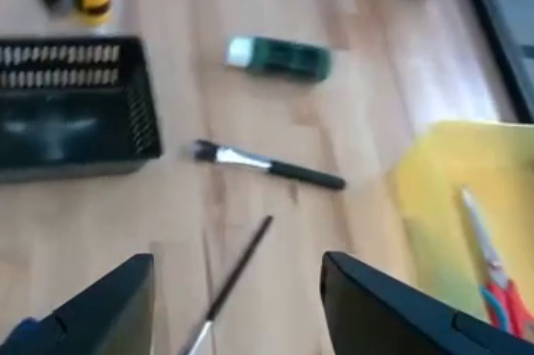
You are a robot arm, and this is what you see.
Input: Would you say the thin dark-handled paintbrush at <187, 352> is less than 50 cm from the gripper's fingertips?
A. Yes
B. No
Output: A
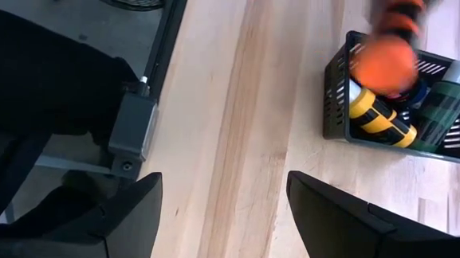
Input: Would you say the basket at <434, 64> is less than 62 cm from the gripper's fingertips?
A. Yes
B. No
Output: A
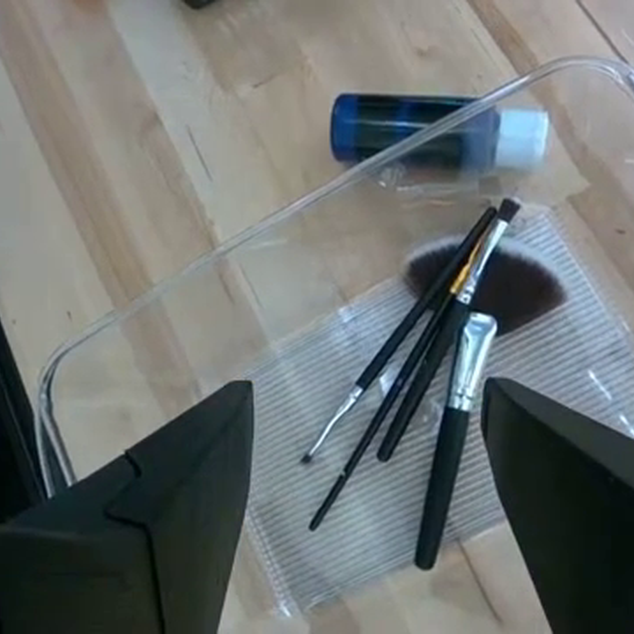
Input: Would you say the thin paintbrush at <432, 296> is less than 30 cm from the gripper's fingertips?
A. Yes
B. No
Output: A
